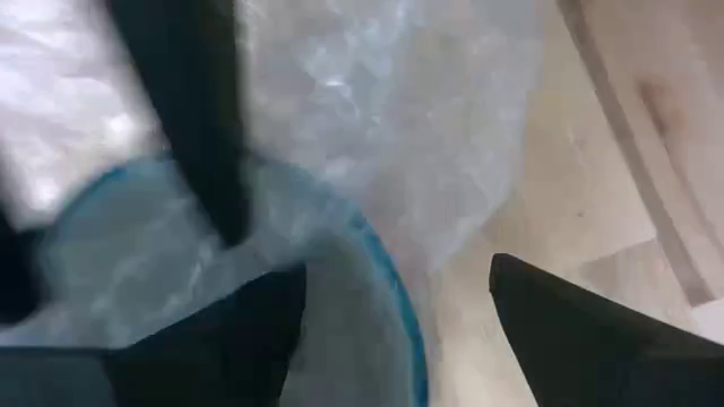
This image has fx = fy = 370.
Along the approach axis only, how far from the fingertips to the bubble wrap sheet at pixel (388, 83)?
approximately 0.074 m
